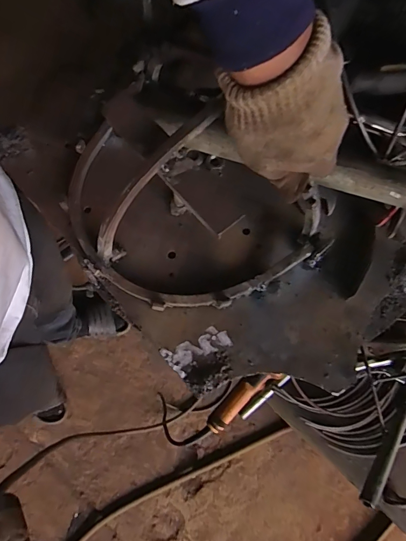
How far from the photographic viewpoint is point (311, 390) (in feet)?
2.01

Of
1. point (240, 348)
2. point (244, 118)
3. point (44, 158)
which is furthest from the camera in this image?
point (44, 158)

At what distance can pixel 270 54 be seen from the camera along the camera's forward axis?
216mm

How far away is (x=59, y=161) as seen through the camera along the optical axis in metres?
0.39

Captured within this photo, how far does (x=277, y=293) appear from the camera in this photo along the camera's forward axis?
0.36m

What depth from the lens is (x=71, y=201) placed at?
0.37 metres

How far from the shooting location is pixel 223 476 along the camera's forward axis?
1.02m

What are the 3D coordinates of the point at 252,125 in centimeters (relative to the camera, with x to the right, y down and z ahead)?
(3.3, -9.6, 25.3)

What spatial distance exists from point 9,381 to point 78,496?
20.62 inches

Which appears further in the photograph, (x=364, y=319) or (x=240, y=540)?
(x=240, y=540)

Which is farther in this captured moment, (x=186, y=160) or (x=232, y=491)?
(x=232, y=491)

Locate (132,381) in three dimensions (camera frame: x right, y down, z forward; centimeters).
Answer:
(-20.3, 32.0, 108.4)

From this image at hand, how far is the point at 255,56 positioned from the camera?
0.710 ft

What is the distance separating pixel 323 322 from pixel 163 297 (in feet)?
0.50

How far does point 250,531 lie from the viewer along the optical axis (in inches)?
38.53

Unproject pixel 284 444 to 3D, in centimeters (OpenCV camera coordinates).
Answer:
(22.2, 47.7, 104.5)

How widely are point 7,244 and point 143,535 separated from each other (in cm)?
95.4

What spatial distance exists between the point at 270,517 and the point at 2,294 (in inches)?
38.41

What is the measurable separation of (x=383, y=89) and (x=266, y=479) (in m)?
0.96

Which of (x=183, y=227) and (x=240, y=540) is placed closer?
(x=183, y=227)

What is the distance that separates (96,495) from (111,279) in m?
0.91

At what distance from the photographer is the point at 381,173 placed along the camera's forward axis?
0.35 meters

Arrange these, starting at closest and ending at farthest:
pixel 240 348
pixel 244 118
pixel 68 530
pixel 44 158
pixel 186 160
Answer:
pixel 244 118 < pixel 186 160 < pixel 240 348 < pixel 44 158 < pixel 68 530
